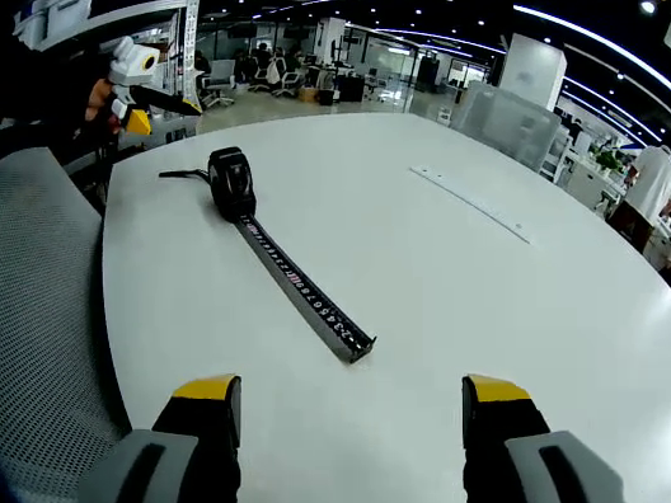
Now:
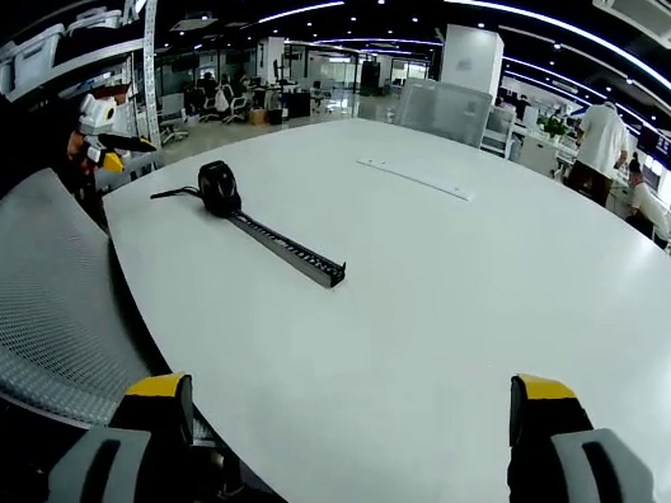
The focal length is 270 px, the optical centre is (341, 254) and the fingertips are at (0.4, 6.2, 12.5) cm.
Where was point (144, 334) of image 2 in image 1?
[105, 355]
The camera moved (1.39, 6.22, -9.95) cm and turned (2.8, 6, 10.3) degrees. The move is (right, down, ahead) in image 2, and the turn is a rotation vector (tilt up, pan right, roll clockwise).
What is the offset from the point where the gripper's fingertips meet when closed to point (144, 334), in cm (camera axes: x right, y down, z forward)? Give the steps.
Match in image 1: (105, 355)
Lens distortion: too large to triangulate
Estimated depth ~ 24.0 cm
Right of the camera ~ -22.8 cm
Down from the camera ~ 9.3 cm
From the fingertips = (right, down, depth) - fingertips = (-22.8, 9.3, 24.0) - (0.4, 6.2, 12.5) = (-23.2, 3.1, 11.5) cm
Between the fingers? no
